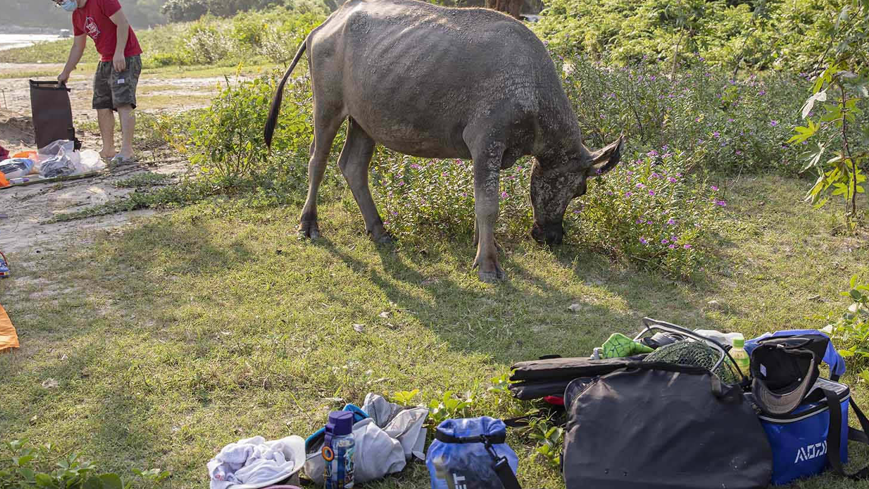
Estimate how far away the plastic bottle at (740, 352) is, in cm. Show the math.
Opposite edges: (734, 333), (743, 376)
Real span ≈ 25.6 cm
Apparent span = √((743 − 734)² + (376 − 333)²) = 44 px
Focal length ≈ 770 px
Depth = focal length × real span / apparent span = 770 × 25.6 / 44 = 448.0 cm
